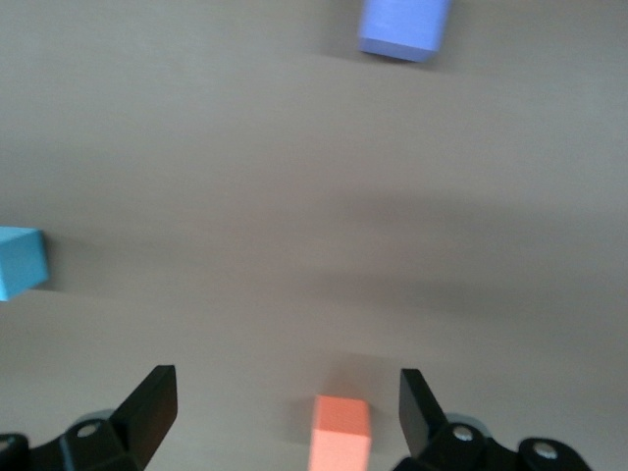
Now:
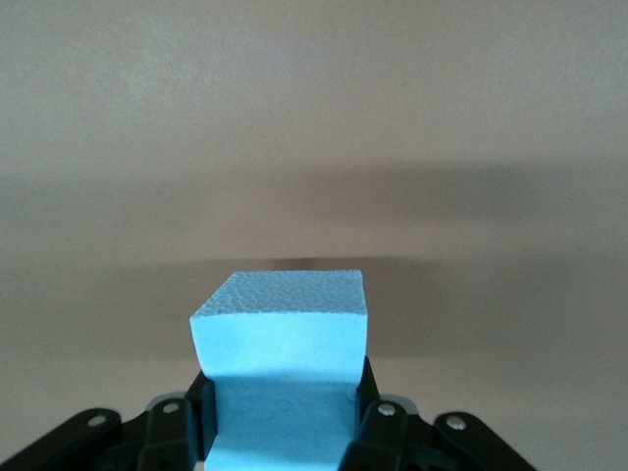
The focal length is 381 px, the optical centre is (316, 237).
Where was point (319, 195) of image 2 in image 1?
[346, 181]
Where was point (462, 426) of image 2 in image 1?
on the gripper
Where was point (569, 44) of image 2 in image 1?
[485, 124]
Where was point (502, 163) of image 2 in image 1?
[445, 179]
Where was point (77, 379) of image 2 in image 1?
[185, 269]
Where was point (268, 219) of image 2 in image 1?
[316, 190]
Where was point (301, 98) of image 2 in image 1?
[346, 129]
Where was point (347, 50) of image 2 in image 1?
[373, 109]
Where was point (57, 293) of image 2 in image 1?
[187, 215]
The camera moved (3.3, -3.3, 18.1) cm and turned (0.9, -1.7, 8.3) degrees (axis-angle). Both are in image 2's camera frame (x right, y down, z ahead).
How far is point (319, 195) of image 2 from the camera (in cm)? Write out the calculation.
In image 1: (346, 181)
Lens distortion: small
Without the rotation = (346, 181) rotated by (-0.9, 1.7, -8.3) degrees = (349, 182)
Parallax in x = 349 - 319 = 30 px
Pixels from centre = 349 - 316 = 33 px
Depth = (focal length · move right - pixels from centre · move ahead) / parallax = (381 · 3.3 - 33 · 18.1) / 30 = (1257.3 - 597.3) / 30 = 660 / 30 = 22.0 cm
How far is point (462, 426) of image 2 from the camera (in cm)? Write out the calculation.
In image 1: it moves with the camera, so can't triangulate
Depth by eye ≈ 10.4 cm
